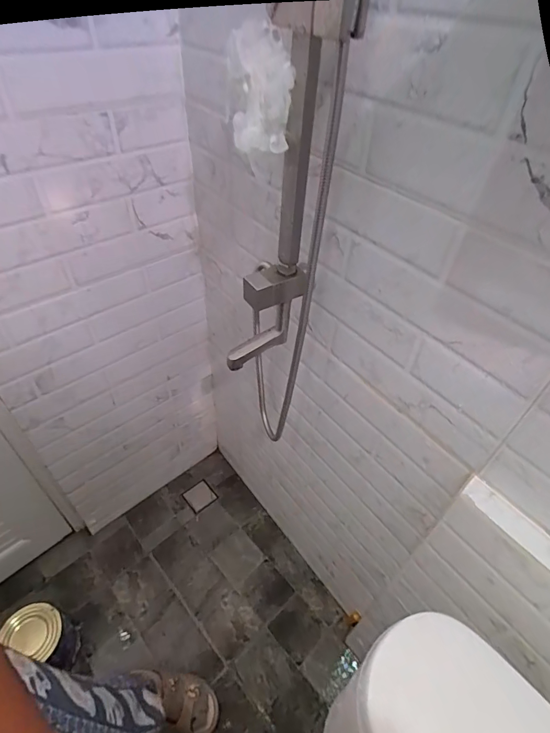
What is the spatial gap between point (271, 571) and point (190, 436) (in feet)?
1.62

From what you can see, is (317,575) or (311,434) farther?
(317,575)

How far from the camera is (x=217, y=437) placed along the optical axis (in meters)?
1.45

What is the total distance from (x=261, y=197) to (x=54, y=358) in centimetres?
54.9

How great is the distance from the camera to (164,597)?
117.1 centimetres

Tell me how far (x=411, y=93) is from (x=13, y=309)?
28.64 inches

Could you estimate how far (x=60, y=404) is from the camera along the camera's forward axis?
3.029ft

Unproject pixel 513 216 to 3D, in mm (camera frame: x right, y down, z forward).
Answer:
(221, -139, 372)

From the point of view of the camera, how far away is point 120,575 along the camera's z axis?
47.19 inches

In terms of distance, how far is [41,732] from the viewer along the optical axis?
347mm

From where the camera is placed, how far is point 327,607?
1150 millimetres

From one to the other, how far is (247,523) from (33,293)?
3.142ft

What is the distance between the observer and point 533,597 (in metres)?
0.49

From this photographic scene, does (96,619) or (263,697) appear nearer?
(263,697)

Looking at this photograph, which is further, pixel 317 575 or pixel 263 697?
pixel 317 575

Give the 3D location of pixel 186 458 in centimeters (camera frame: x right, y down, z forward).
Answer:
(-30.7, 31.7, 138.7)

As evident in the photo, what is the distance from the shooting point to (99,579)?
3.927 feet

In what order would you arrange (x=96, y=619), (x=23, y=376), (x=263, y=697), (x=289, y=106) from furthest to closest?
(x=96, y=619)
(x=263, y=697)
(x=23, y=376)
(x=289, y=106)

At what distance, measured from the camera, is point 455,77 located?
1.174 feet

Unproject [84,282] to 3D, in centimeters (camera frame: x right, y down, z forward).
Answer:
(-38.3, -17.0, 80.5)

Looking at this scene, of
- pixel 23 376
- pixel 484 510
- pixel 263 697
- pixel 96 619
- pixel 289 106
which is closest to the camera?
pixel 289 106

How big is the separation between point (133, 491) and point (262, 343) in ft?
2.77

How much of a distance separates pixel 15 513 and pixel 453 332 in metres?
1.16
